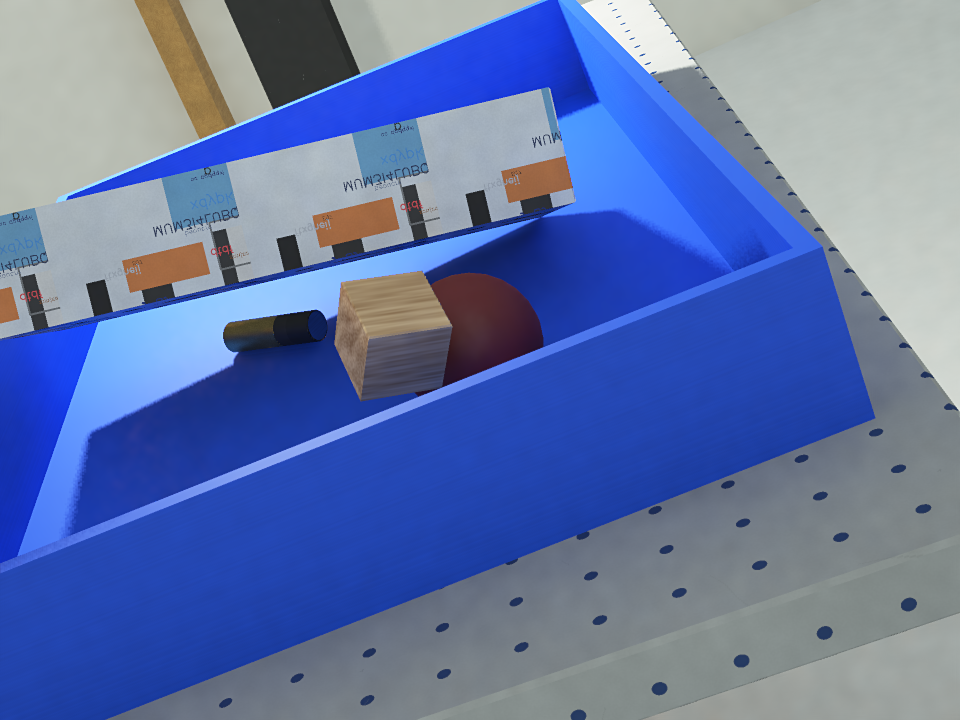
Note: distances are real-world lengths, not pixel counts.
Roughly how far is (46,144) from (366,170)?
10.504 ft

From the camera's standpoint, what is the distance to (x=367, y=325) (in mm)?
629

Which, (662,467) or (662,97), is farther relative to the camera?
(662,97)

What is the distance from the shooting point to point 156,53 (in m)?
3.720

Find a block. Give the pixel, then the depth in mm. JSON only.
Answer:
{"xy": [392, 335], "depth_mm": 628}

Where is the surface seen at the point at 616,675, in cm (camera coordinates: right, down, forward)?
(4.6, 10.7, 52.4)

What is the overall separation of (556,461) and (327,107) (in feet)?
1.957

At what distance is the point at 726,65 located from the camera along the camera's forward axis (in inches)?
151.07

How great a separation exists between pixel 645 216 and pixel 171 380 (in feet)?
0.967

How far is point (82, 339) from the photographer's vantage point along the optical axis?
3.353ft

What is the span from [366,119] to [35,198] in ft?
9.311

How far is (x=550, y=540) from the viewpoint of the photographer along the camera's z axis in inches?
23.51

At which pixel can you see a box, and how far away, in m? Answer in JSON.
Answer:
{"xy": [281, 214], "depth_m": 0.723}

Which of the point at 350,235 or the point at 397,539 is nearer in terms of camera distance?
the point at 397,539

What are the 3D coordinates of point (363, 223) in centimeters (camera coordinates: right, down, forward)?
(-5.5, -6.4, 72.5)

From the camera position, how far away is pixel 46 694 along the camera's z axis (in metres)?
0.599

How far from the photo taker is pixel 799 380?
582 mm

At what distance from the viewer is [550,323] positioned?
780mm

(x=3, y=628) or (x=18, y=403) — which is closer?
(x=3, y=628)
